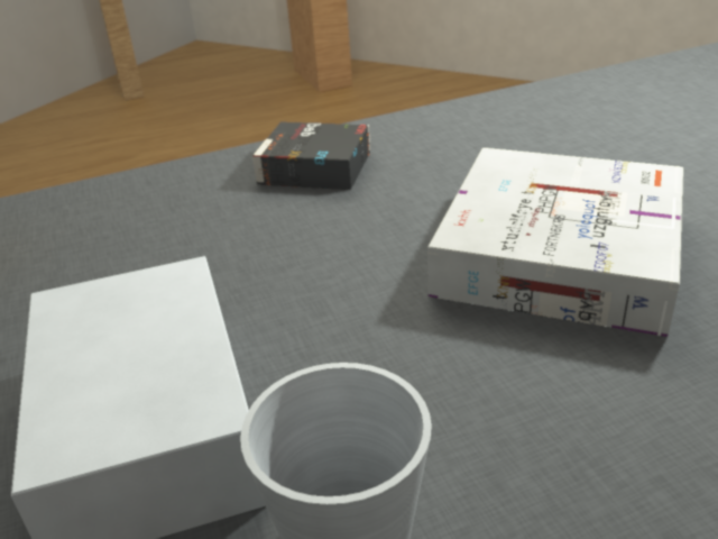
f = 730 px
What is the depth separation between the point at column 675, row 404 and the box at column 312, row 155, the farther of the two? Answer: 22.4 centimeters
The point at column 33, row 252 vs the cup at column 339, row 453, which is nearer the lens? Answer: the cup at column 339, row 453
From where the camera stands, is the point at column 112, row 281 or the point at column 272, row 395 closer? Answer: the point at column 272, row 395
I want to know how far the point at column 657, row 211 is from the camera. Answer: 47.9 centimeters
Report the depth value at the point at column 227, row 394. Answer: 33.9 centimeters
At what distance from the camera does the point at column 463, row 258 appear? Answer: 45.5 centimeters
How far do you reckon the cup at column 339, row 453 is from the box at column 312, row 155? Answer: 33.4 centimeters
